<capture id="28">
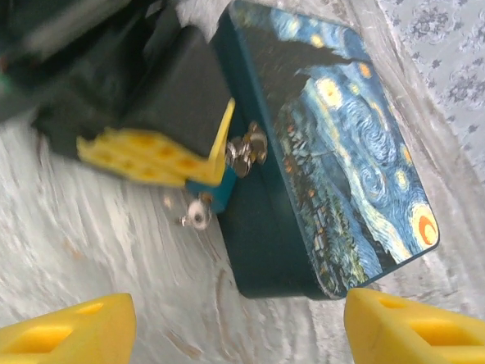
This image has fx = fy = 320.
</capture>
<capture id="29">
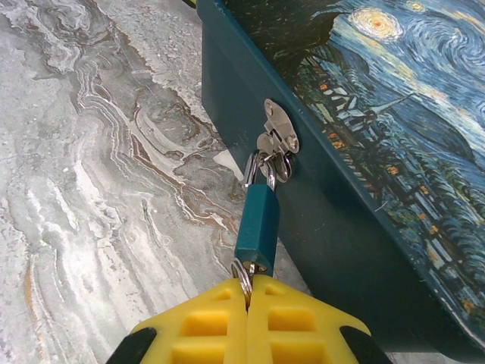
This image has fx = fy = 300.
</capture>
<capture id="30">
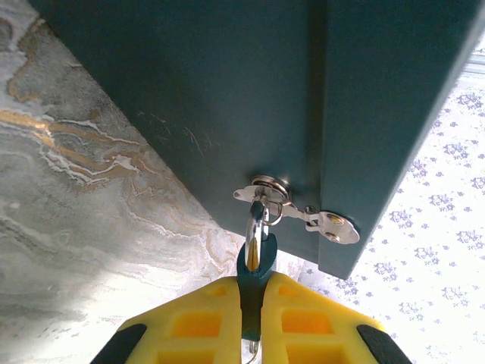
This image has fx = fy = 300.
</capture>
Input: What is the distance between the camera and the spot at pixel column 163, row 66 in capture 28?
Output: ~0.106m.
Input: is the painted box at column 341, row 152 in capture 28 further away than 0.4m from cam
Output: No.
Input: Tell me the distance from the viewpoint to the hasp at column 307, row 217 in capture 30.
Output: ~0.097m.
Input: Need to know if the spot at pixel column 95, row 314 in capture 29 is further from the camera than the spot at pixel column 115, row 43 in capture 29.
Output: No.
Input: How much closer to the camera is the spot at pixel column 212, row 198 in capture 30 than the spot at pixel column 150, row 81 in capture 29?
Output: 0.062m.
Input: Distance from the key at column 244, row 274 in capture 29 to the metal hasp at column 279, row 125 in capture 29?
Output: ~0.054m.
